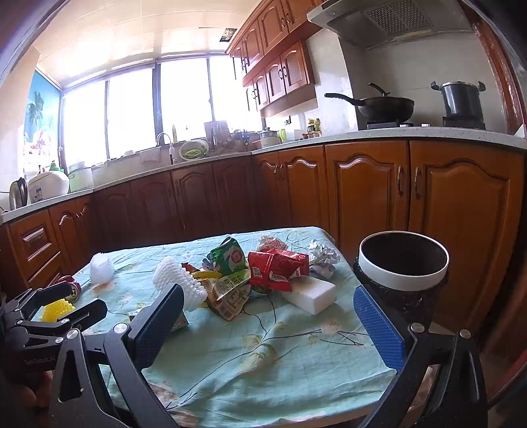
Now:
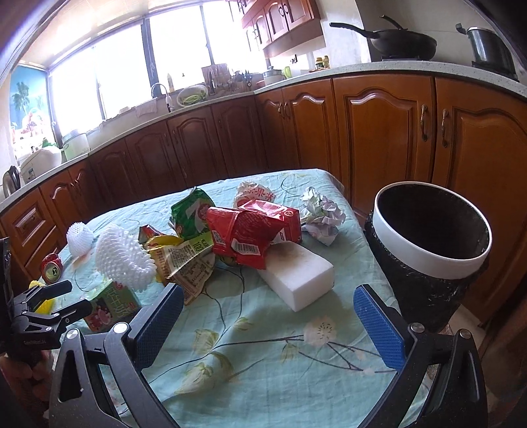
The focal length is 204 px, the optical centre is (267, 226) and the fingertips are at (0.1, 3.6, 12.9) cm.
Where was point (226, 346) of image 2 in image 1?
[271, 339]
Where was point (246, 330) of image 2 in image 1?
[282, 329]
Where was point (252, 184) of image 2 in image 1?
[271, 237]
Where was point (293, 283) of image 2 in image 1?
[312, 295]
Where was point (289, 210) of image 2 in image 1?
[301, 255]
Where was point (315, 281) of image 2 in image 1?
[325, 294]
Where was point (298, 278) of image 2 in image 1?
[315, 292]
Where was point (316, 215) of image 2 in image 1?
[320, 258]
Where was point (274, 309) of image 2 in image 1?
[299, 315]
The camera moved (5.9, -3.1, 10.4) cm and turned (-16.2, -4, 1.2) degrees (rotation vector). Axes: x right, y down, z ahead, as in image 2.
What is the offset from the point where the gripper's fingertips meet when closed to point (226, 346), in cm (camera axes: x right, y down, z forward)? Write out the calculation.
Match in image 1: (271, 339)
Lens distortion: large, but it has little effect on this depth
Without the rotation = (271, 339) rotated by (16.2, 4, -1.2) degrees = (286, 272)
Shift in y = 272 − 346 = -74 px
Pixels from centre = 272 − 226 = 46 px
Depth = (focal length × move down − pixels from centre × move ahead) ÷ shift = (204 × (-3.1) − 46 × 10.4) ÷ (-74) = (-632.4 − 478.4) ÷ (-74) = -1110.8 ÷ (-74) = 15.0 cm
Right of the camera ≈ -3.5 cm
Down from the camera ≈ 10.4 cm
From the fingertips = (right, down, depth) − fingertips = (-3.5, 10.4, 15.0) − (0.1, 3.6, 12.9) = (-3.6, 6.8, 2.1) cm
Between the fingers? no
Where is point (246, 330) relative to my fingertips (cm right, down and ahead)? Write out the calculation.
Match in image 1: (282, 329)
Lens distortion: large, but it has little effect on this depth
Without the rotation = (282, 329) rotated by (16.2, 4, -1.2) degrees = (296, 264)
Shift in y = 264 − 330 = -66 px
Pixels from centre = 264 − 226 = 38 px
Depth = (focal length × move down − pixels from centre × move ahead) ÷ shift = (204 × (-3.1) − 38 × 10.4) ÷ (-66) = (-632.4 − 395.2) ÷ (-66) = -1027.6 ÷ (-66) = 15.6 cm
Right of the camera ≈ -1.8 cm
Down from the camera ≈ 8.9 cm
From the fingertips = (right, down, depth) − fingertips = (-1.8, 8.9, 15.6) − (0.1, 3.6, 12.9) = (-1.9, 5.3, 2.7) cm
Between the fingers? no
